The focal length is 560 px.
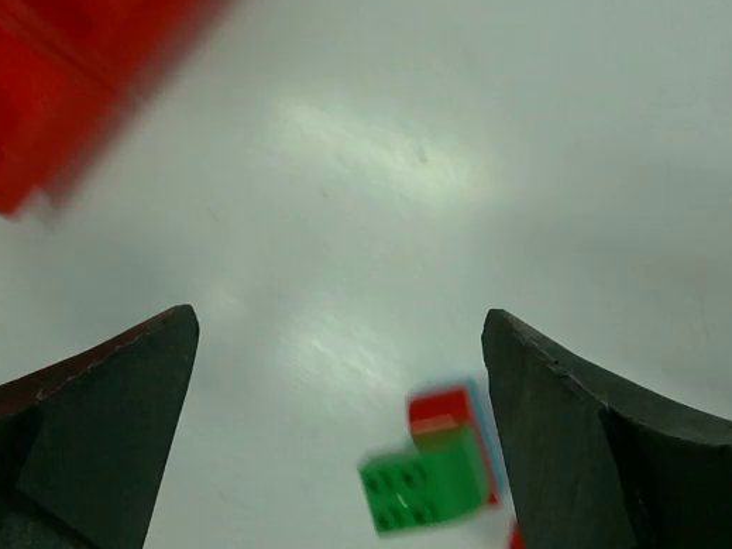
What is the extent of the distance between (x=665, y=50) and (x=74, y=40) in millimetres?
336

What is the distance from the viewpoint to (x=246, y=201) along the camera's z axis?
352mm

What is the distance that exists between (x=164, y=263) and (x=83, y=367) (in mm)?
285

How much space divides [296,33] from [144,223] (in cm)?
16.3

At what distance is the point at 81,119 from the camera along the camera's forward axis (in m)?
0.354

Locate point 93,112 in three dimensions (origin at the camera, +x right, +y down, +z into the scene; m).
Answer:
(-0.179, -0.107, 0.355)

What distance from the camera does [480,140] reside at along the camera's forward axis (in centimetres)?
30.8

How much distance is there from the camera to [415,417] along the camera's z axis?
285 millimetres

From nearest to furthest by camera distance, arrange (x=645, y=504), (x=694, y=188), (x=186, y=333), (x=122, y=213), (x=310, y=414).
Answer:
(x=645, y=504), (x=186, y=333), (x=694, y=188), (x=310, y=414), (x=122, y=213)

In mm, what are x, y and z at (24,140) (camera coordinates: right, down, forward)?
(-220, -86, 347)

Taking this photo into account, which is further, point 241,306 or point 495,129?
point 241,306

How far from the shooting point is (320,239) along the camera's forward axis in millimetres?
336

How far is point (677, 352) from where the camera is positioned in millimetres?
279

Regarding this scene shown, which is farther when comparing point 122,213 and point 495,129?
point 122,213

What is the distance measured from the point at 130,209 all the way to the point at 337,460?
0.218m

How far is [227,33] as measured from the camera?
1.168ft

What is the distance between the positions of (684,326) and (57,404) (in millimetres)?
283

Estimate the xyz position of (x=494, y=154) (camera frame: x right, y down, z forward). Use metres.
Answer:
(0.071, -0.067, 0.306)

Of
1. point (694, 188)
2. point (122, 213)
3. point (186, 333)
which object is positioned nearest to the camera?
point (186, 333)

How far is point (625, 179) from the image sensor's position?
28.6 cm

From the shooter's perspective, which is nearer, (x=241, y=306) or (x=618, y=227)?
(x=618, y=227)

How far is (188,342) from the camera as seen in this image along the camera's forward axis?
146mm
